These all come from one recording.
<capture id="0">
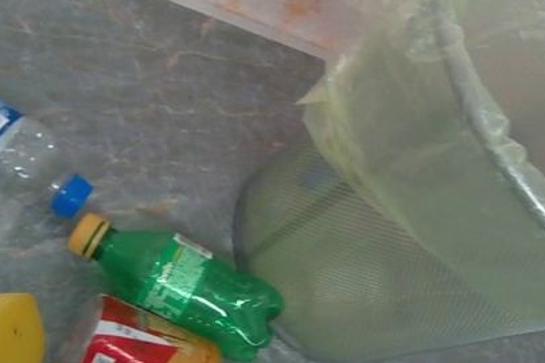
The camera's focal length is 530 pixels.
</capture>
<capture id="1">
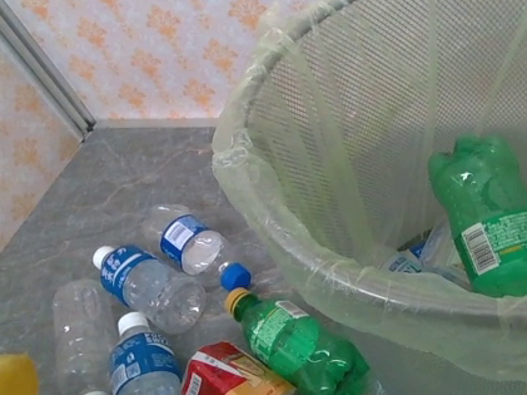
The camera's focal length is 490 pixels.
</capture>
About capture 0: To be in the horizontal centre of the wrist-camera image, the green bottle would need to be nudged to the right.
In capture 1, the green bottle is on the right.
